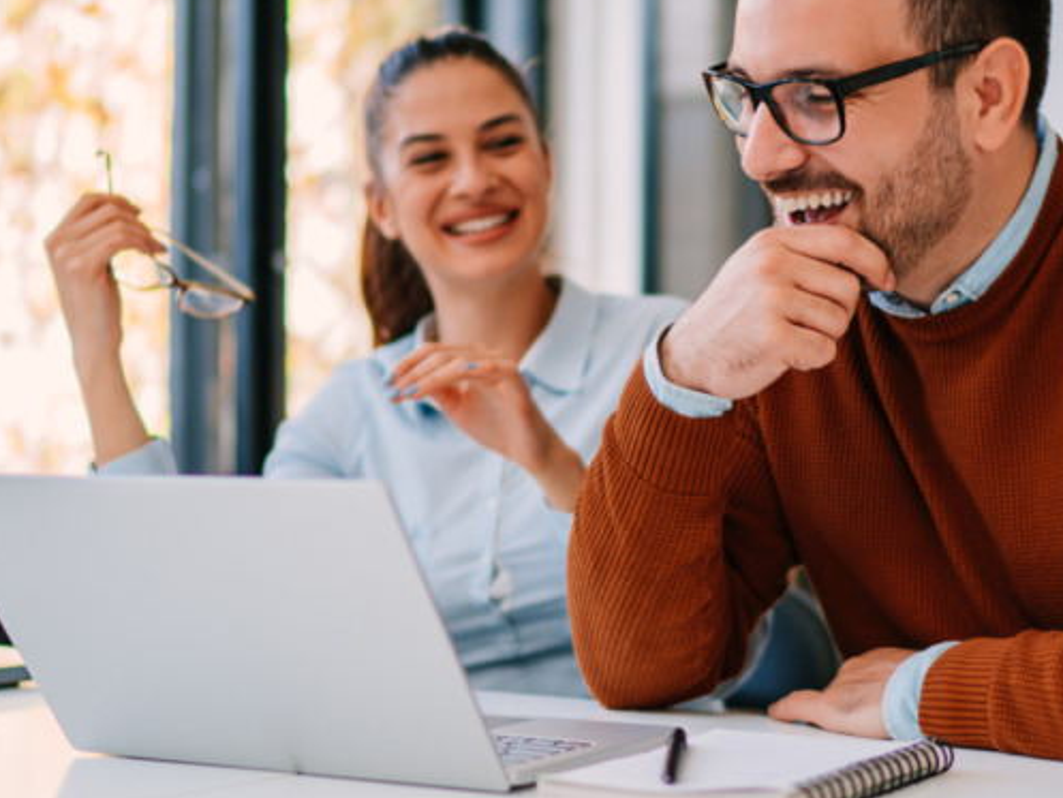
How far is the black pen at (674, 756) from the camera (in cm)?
96.5
